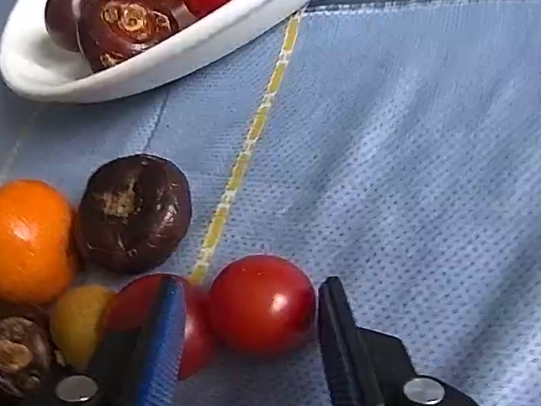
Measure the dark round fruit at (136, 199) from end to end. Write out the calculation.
Actual span: about 4.1 cm
Edge pixels: (121, 276), (145, 154)
Span in the image = sqrt((145 - 121)^2 + (276 - 154)^2) = 124 px
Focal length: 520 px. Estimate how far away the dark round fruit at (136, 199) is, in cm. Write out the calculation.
Depth = focal length * actual span / span in the image = 520 * 4.1 / 124 = 17.2 cm
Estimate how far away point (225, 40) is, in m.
0.179
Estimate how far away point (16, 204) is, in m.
0.165
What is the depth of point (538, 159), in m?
0.125
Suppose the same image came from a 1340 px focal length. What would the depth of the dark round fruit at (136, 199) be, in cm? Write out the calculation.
Depth = focal length * actual span / span in the image = 1340 * 4.1 / 124 = 44.3 cm
